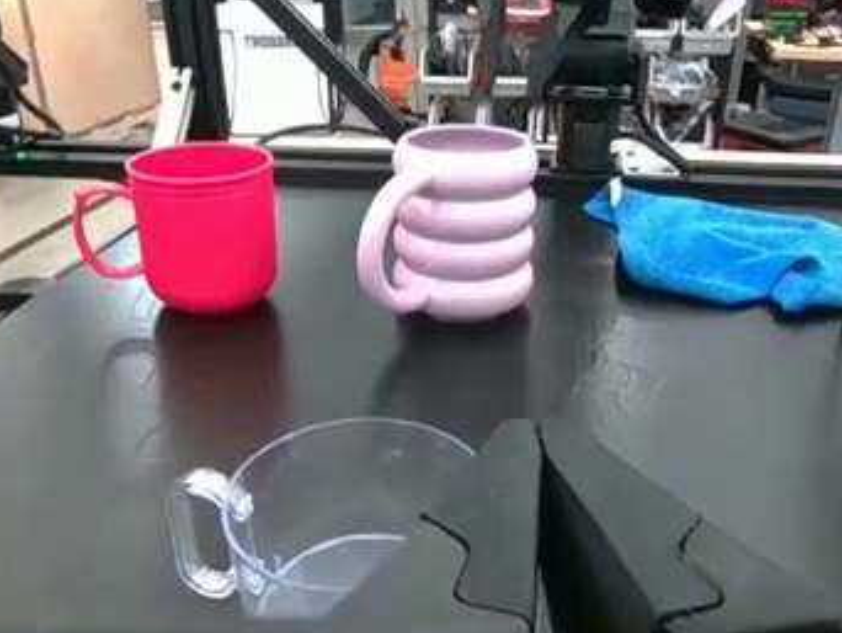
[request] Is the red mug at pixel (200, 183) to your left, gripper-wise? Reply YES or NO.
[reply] YES
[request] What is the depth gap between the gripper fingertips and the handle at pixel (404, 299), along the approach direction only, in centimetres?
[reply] 33.5
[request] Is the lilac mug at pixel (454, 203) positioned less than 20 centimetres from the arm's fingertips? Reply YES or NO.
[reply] NO
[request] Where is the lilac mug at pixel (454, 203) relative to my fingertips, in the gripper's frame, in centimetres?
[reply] 1.2 to the left / 4.6 down / 35.0 forward
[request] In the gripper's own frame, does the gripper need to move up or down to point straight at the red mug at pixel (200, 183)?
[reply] down
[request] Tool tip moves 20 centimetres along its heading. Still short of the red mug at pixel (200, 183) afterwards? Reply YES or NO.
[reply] YES
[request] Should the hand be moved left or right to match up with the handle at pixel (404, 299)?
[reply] left
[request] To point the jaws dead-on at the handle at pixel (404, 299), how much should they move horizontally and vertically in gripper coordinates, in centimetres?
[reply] 4.0 to the left / 9.9 down
